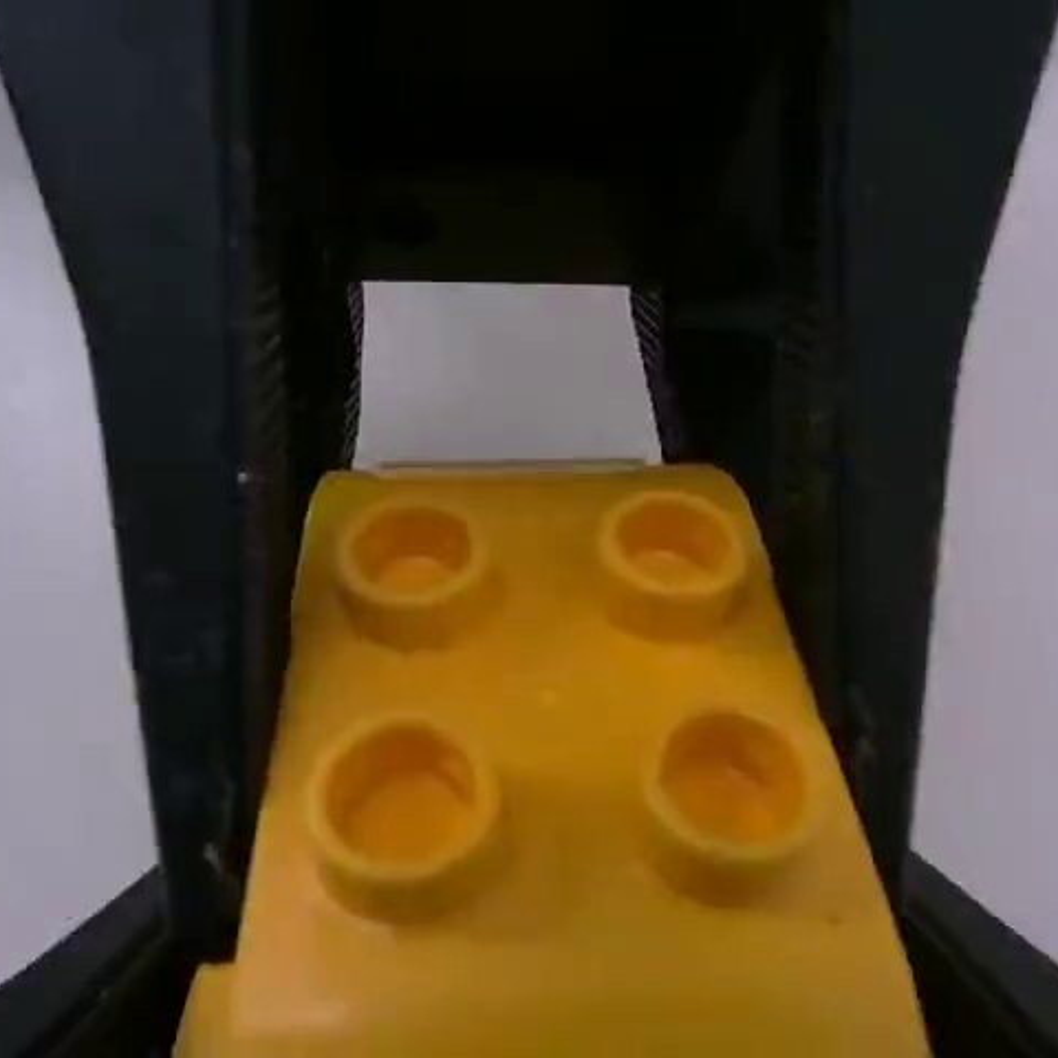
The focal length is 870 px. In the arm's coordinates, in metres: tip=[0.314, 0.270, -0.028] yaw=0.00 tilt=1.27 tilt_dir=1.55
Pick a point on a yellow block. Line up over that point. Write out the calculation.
Yellow block: pixel (560, 827)
Going straight down, the gripper lands at: (546, 855)
Error right in the picture ≈ -0.001 m
Error up in the picture ≈ -0.020 m, ignoring height (the point only appears above the landing spot because of the viewpoint)
Picture right, in the arm's axes = (cos(yaw), sin(yaw)) = (cos(0.00), sin(0.00)) = (1.000, 0.000)
Picture up, in the arm's axes = (-sin(yaw), cos(yaw)) = (0.000, 1.000)
Move = error right × picture right + error up × picture up = -0.001 × (1.000, 0.000) + (-0.020) × (0.000, 1.000) = (-0.001, -0.020) m
Target = tip + move = (0.314, 0.270) + (-0.001, -0.020) = (0.313, 0.250) m
Distance to move = √((-0.001)² + (-0.020)²) = 0.02002 m
Already lined up (within 0.02 m)? 0.02002 ≥ 0.02, so no
